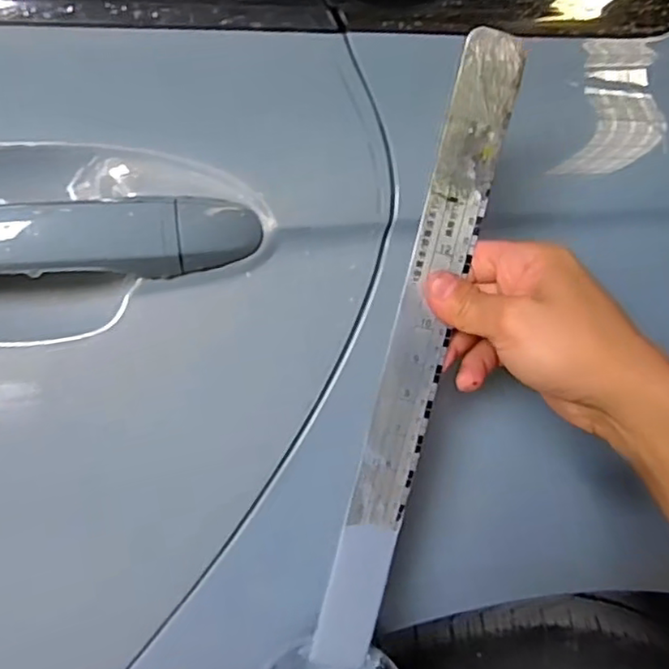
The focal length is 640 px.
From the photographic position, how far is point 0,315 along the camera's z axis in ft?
1.207

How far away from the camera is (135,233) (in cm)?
34.6

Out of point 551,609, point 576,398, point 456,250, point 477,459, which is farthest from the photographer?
point 551,609

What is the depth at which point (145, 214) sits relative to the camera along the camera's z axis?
13.57 inches

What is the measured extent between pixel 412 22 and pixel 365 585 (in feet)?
1.213

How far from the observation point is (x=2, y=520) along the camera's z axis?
1206 mm

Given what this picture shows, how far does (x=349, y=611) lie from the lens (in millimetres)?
361

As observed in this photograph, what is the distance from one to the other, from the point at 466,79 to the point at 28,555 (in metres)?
1.196

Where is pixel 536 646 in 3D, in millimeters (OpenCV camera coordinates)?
(170, 263, 543)

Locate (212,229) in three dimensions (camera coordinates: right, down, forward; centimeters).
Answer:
(-7.0, -6.0, 36.9)

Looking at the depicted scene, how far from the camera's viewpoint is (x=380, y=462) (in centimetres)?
34.8

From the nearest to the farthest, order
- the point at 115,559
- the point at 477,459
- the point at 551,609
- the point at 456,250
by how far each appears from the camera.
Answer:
the point at 456,250 → the point at 477,459 → the point at 551,609 → the point at 115,559

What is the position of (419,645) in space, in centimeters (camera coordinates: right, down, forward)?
(7.1, 25.7, 53.2)

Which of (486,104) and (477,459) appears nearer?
(486,104)

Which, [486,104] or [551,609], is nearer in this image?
[486,104]

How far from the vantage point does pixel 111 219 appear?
1.119 ft

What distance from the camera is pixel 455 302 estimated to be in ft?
1.060

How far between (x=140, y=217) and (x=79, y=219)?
0.103 feet

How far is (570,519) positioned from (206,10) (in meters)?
0.414

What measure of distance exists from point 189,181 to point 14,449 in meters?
1.078

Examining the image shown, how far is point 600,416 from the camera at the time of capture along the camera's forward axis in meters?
0.304

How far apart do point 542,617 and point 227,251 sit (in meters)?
0.420

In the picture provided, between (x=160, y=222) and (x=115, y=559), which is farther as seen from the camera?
(x=115, y=559)
